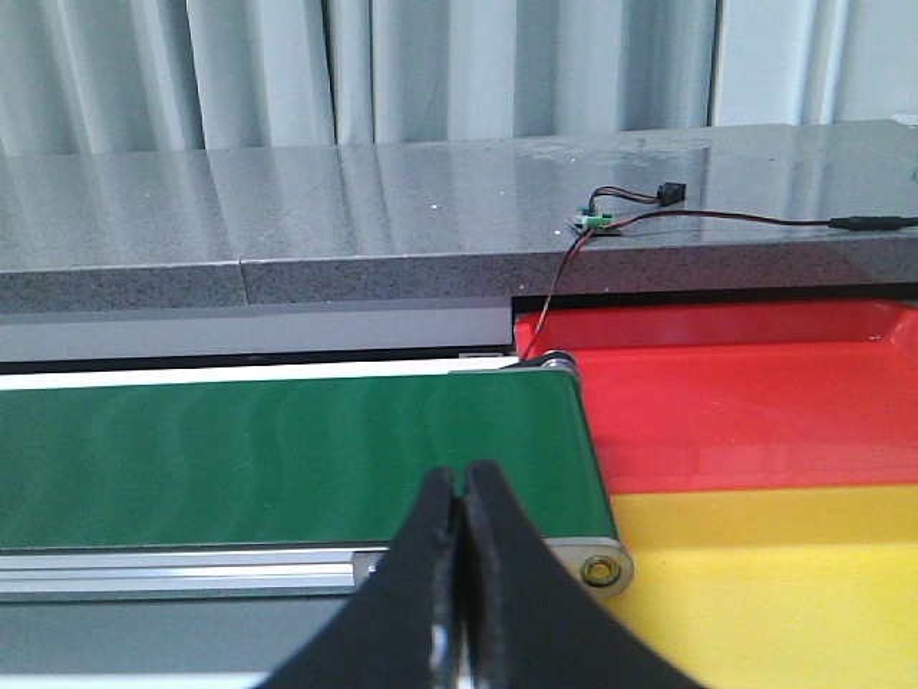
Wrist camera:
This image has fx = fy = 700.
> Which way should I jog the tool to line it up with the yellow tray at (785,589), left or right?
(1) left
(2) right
2
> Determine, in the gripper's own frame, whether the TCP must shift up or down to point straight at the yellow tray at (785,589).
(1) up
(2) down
2
